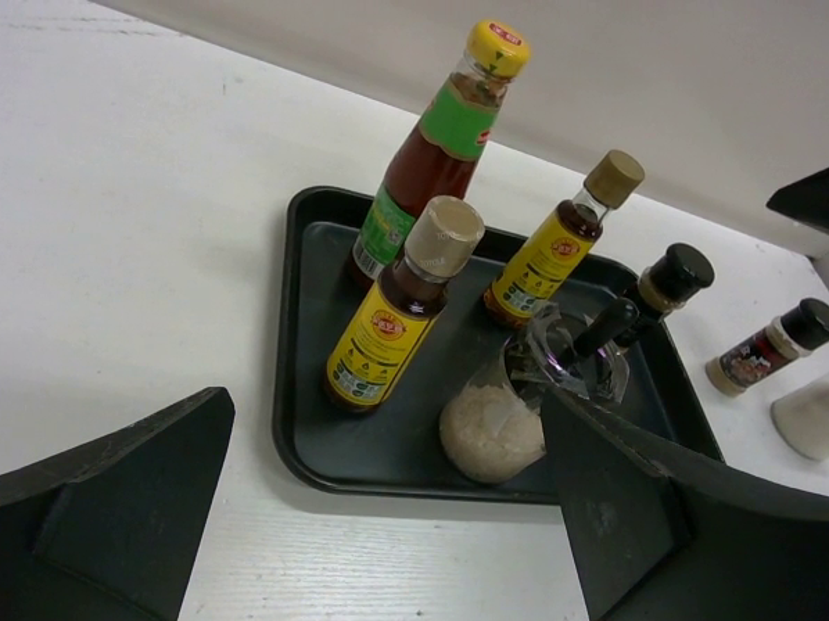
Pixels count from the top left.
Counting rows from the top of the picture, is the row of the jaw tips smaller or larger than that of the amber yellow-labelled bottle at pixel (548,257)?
Larger.
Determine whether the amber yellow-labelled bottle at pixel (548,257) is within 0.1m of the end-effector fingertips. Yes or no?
No.
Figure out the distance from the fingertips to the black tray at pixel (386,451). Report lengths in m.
0.19m.
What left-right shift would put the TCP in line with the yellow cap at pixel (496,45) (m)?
Right: 0.05m.
